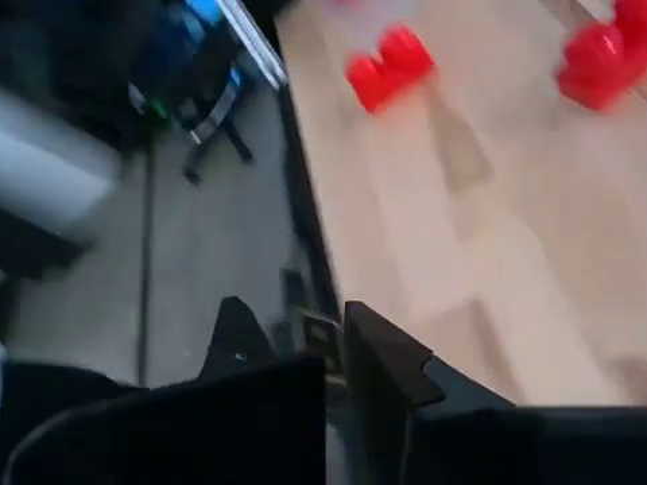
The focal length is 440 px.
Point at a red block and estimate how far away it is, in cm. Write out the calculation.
Position in the image: (379, 78)
Endpoints: (355, 91), (421, 41)
Size in pixels = √((421 − 355)² + (91 − 41)²) = 83 px
Real size ≈ 6.0 cm
Depth = focal length × real size / size in pixels = 440 × 6.0 / 83 = 31.8 cm
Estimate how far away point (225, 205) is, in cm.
195.0
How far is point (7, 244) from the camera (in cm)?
271.9
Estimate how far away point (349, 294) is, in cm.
31.7
